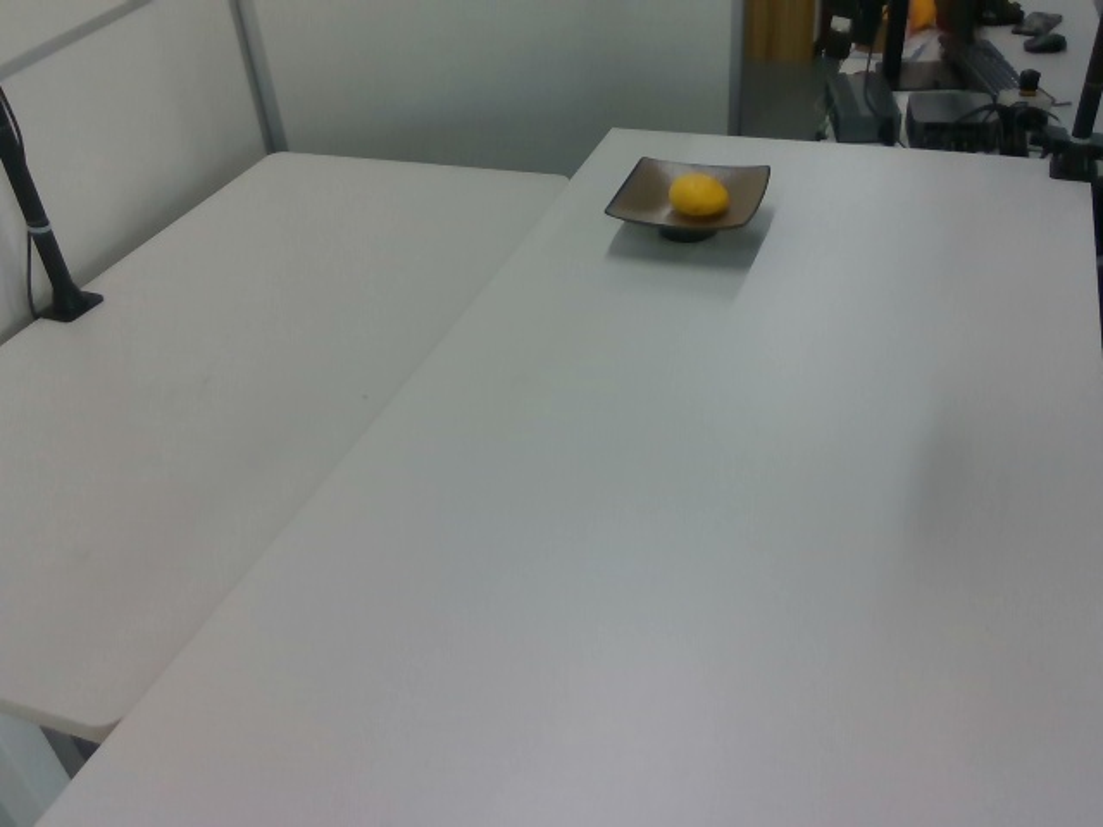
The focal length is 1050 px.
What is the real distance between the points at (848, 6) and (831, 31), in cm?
4.1
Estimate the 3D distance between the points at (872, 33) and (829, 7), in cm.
12.3
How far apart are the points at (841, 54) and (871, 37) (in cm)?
9.7
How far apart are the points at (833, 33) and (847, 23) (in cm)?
1.5
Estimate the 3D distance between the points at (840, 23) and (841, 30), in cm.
0.7
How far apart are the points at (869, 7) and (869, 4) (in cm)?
0.3
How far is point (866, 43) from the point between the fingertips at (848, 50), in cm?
4.4
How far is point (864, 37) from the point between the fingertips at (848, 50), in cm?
4.5
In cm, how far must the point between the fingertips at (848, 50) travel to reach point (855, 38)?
4.5
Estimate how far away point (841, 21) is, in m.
0.963
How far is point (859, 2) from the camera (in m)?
0.954
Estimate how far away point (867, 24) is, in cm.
104.7
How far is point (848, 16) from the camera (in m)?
0.952
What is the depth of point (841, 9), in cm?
94.3
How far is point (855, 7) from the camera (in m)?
0.939
